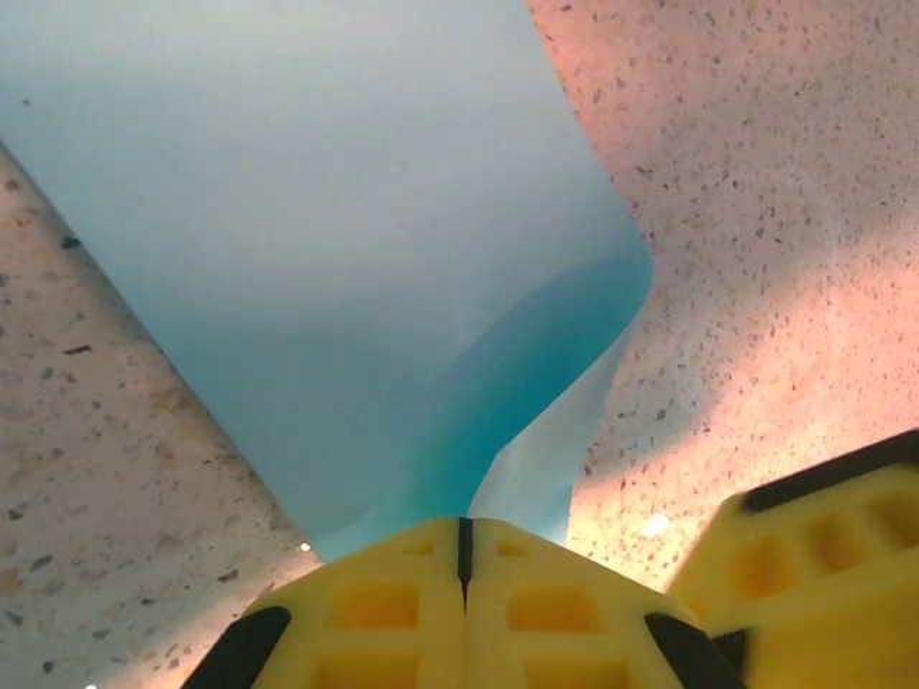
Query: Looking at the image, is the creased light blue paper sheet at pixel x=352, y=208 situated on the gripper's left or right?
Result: left
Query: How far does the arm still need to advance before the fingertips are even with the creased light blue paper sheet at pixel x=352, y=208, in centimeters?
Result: Something like 3.3 centimeters.
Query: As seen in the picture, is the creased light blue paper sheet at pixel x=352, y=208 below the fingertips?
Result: No.
